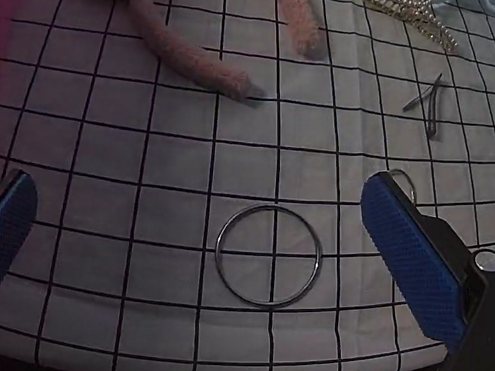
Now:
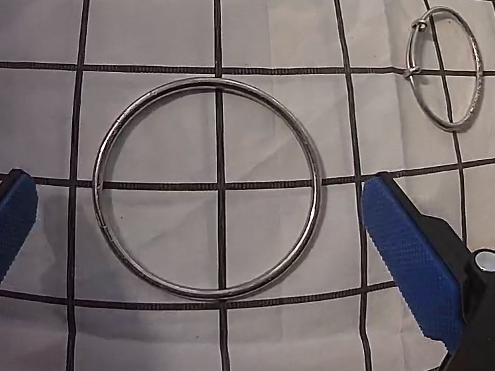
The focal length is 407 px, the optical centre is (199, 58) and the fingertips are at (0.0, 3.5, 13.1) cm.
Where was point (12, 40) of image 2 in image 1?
[169, 174]
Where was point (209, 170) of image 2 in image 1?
[269, 247]
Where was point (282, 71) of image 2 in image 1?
[307, 202]
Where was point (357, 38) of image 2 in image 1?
[345, 186]
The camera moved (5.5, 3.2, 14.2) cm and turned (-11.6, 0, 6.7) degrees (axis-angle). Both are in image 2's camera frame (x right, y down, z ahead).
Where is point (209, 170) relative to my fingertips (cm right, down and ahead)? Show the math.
Same point in image 1: (269, 247)
Lens distortion: too large to triangulate
Estimated depth ≈ 12.6 cm
Right of the camera = (x - centre x) * depth / focal length = (209 - 199) * 12.6 / 407 = 0.3 cm
Down from the camera = (y - centre y) * depth / focal length = (170 - 58) * 12.6 / 407 = 3.5 cm
From the fingertips = (right, down, depth) - fingertips = (0.3, 3.5, 12.6) - (0.0, 3.5, 13.1) = (0.3, 0.0, -0.5) cm
Between the fingers? yes
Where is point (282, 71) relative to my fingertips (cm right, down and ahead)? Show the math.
Same point in image 1: (307, 202)
Lens distortion: too large to triangulate
Estimated depth ≈ 14.0 cm
Right of the camera = (x - centre x) * depth / focal length = (282 - 199) * 14.0 / 407 = 2.9 cm
Down from the camera = (y - centre y) * depth / focal length = (71 - 58) * 14.0 / 407 = 0.4 cm
From the fingertips = (right, down, depth) - fingertips = (2.9, 0.4, 14.0) - (0.0, 3.5, 13.1) = (2.9, -3.1, 0.9) cm
Between the fingers? no
